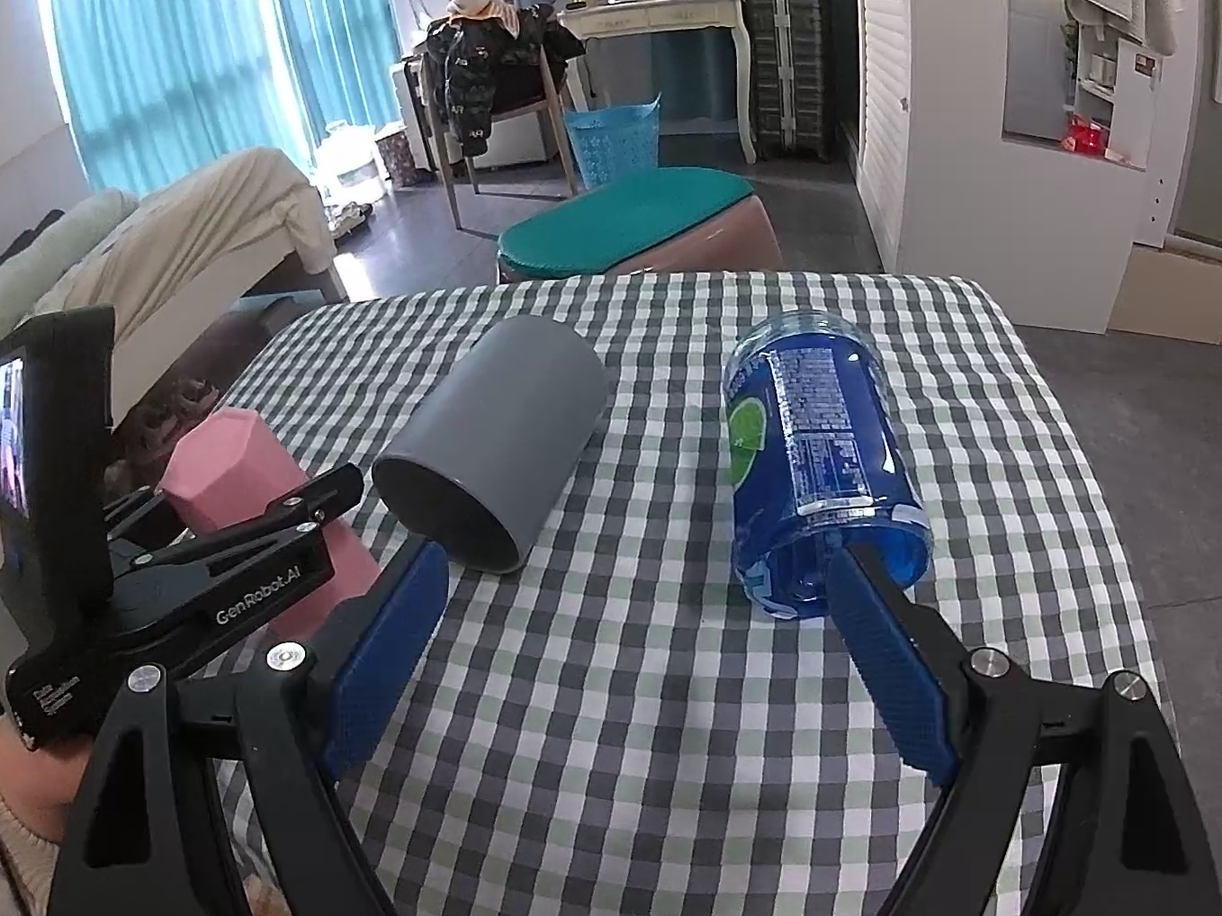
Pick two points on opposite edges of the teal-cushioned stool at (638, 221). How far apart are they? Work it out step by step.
True size ≈ 30.1 cm
Endpoints: (511, 227), (767, 216)
Size in the image = √((767 − 511)² + (227 − 216)²) = 256 px
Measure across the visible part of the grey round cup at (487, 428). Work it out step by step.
True size ≈ 6.7 cm
Endpoints: (430, 391), (568, 480)
Size in the image = √((568 − 430)² + (480 − 391)²) = 164 px
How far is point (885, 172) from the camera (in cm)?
122.3
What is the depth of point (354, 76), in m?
2.666
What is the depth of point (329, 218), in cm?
215.7
